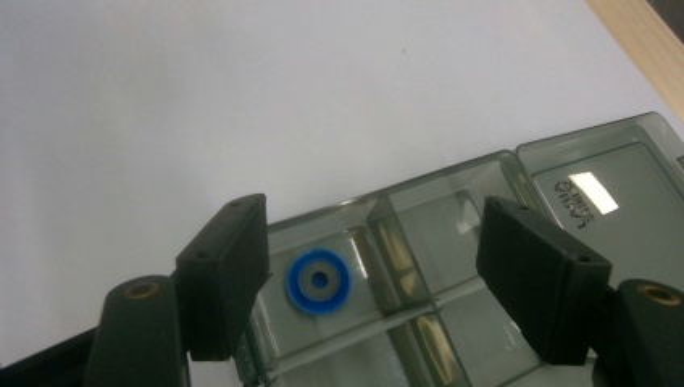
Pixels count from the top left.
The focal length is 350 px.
The small blue disc sits 16 centimeters from the camera.
The small blue disc measures 3 centimeters across.
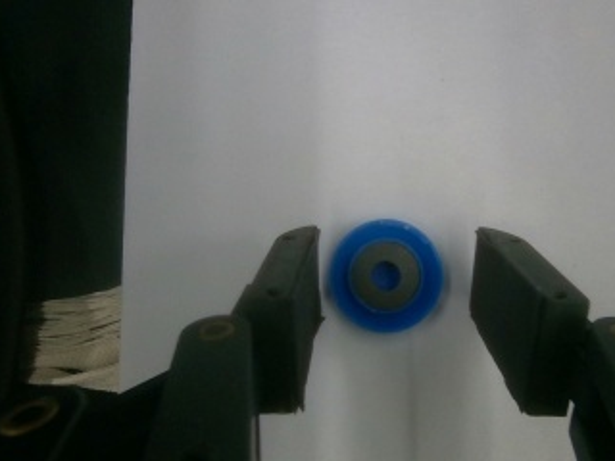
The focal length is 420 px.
The small blue disc sits 11 centimeters from the camera.
